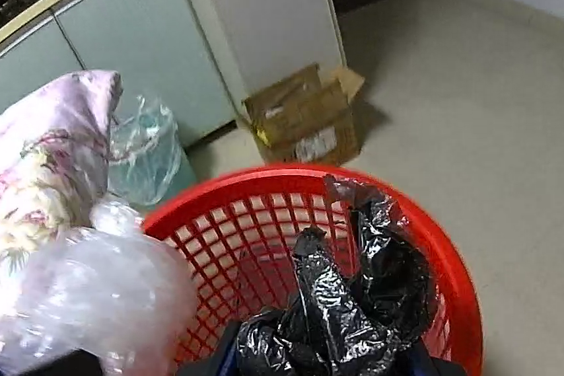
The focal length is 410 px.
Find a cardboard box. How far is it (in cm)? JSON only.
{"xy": [300, 117], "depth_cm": 103.5}
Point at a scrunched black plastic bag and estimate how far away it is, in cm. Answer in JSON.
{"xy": [333, 350], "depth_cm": 9.0}
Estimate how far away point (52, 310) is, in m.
0.12
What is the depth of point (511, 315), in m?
0.80
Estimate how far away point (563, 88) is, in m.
1.22
